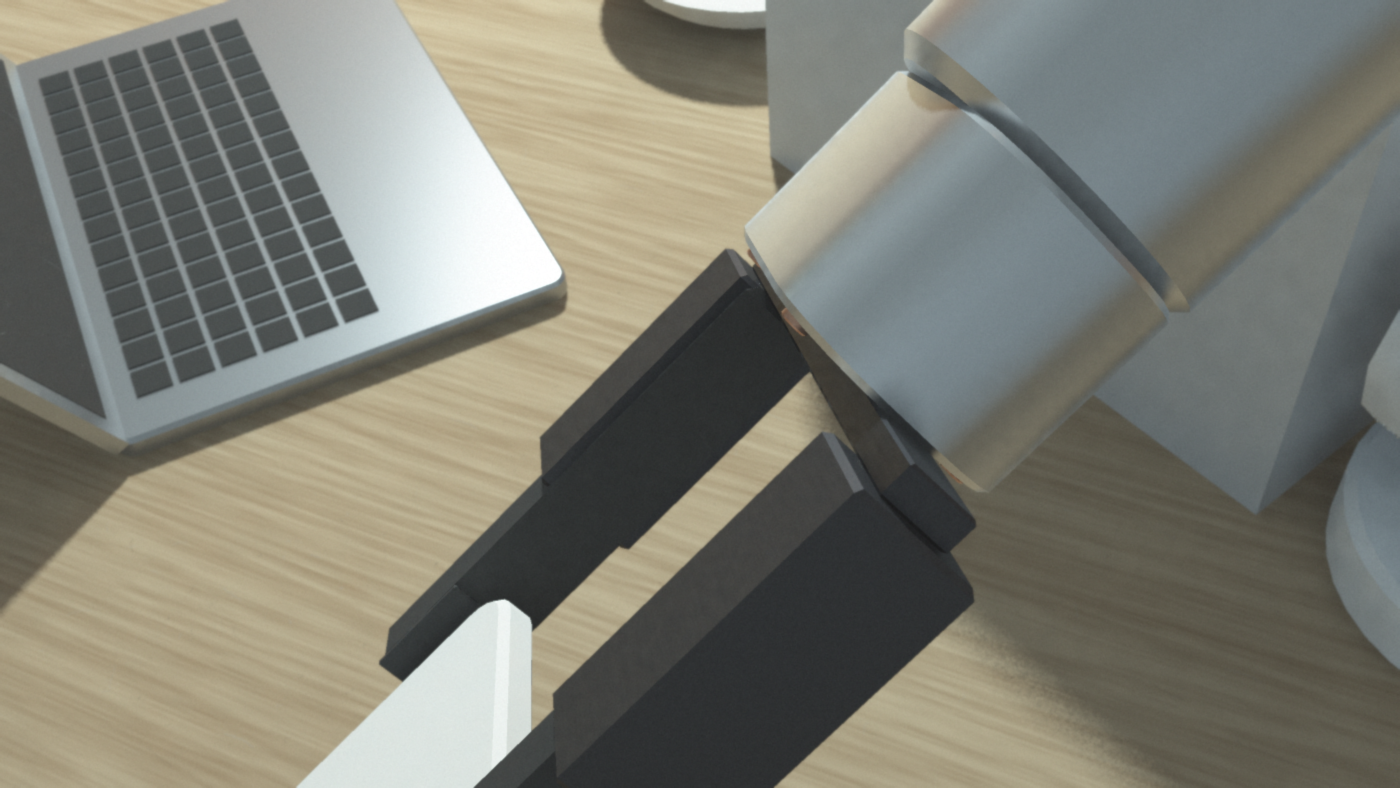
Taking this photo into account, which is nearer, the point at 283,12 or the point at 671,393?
the point at 671,393

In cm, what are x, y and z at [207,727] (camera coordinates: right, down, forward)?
(-18.4, 12.5, 57.0)

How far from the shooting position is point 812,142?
2.400 ft

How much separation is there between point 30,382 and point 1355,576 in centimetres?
51.9

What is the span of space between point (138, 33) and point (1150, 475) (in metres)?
0.598

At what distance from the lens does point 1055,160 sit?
7.98 inches

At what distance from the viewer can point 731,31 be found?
0.843 meters

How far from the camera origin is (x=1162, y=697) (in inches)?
21.81

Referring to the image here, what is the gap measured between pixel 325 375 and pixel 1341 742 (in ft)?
1.429

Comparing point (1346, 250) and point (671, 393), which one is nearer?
point (671, 393)

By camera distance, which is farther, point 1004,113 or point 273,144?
point 273,144

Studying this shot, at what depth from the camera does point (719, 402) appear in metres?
0.278

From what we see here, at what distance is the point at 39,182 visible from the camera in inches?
29.93

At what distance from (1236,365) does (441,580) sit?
1.237 feet

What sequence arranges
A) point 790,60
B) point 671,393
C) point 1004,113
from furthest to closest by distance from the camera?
point 790,60 > point 671,393 > point 1004,113

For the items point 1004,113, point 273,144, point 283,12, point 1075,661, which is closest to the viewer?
point 1004,113

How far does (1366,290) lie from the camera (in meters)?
0.533

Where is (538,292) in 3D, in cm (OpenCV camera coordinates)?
(-7.4, -4.7, 69.9)

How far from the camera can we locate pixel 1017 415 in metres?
0.210

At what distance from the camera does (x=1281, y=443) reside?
0.573 metres

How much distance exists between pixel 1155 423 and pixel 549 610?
40.3 cm

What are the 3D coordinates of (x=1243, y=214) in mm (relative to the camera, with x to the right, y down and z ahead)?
(75, -25, 209)

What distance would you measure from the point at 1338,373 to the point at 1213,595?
0.095 m
